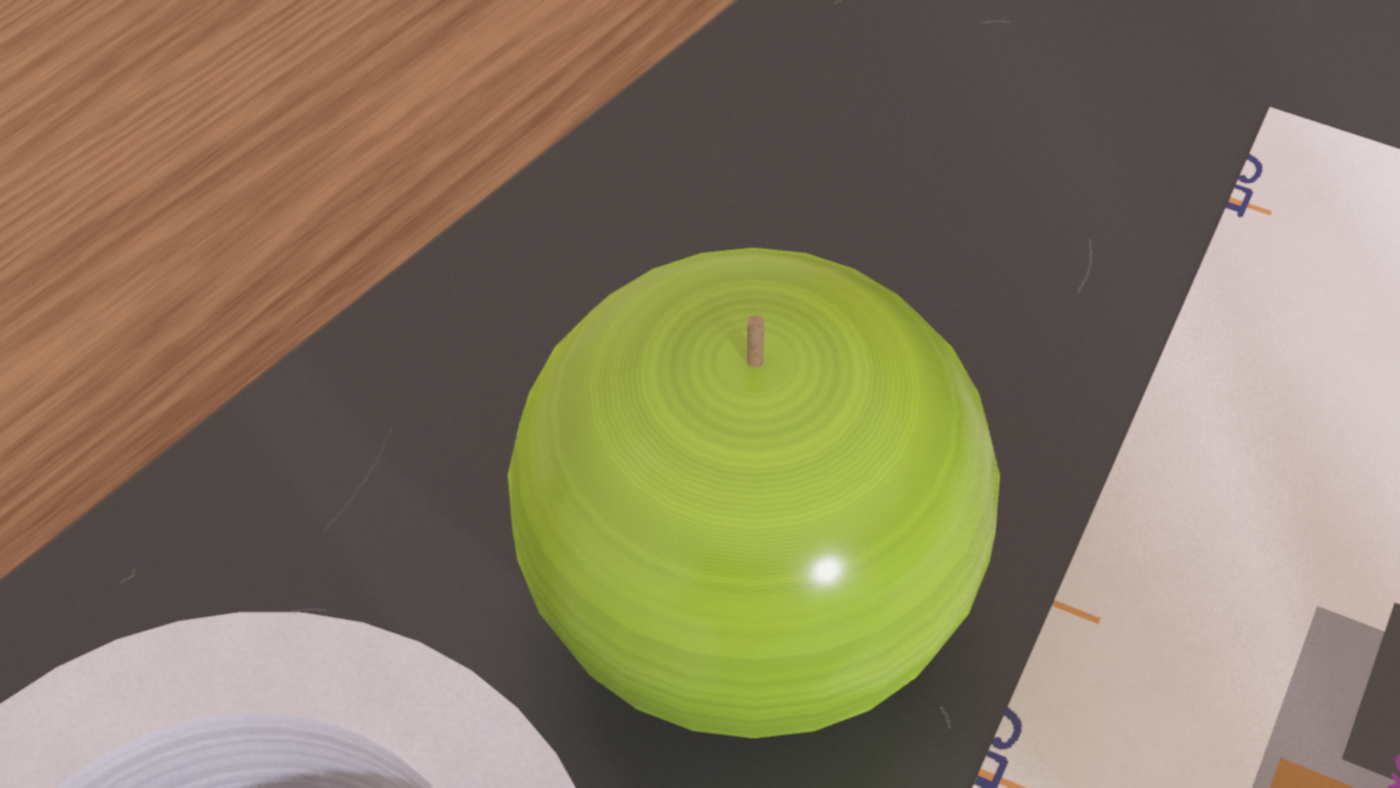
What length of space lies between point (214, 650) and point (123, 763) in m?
0.021

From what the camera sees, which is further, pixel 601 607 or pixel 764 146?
pixel 764 146

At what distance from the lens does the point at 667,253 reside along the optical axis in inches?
17.11

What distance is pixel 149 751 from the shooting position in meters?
0.327

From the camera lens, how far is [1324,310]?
1.390 feet

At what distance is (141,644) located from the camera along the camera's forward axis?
331 mm

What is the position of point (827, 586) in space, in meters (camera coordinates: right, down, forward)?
(0.019, 0.029, 0.322)

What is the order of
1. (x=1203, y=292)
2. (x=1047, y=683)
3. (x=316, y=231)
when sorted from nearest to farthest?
(x=1047, y=683) < (x=1203, y=292) < (x=316, y=231)

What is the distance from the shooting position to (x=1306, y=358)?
1.369 ft

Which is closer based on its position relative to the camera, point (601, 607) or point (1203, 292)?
point (601, 607)

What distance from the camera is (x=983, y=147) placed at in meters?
0.449

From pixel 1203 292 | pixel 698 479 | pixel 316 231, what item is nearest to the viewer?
pixel 698 479

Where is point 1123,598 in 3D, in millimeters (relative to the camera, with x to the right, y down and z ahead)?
(76, 37, 388)

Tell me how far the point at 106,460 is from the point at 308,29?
0.422 m

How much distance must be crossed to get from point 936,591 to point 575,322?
119 millimetres

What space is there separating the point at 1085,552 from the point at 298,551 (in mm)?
144

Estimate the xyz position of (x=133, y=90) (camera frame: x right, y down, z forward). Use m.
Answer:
(-0.445, -0.238, 1.695)

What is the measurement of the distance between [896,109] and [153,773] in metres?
0.212

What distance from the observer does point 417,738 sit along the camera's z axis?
0.322 meters

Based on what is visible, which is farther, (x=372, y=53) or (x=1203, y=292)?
(x=372, y=53)

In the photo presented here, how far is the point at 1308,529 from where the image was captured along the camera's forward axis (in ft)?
1.297

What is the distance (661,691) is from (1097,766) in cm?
8.3

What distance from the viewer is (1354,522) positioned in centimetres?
39.6
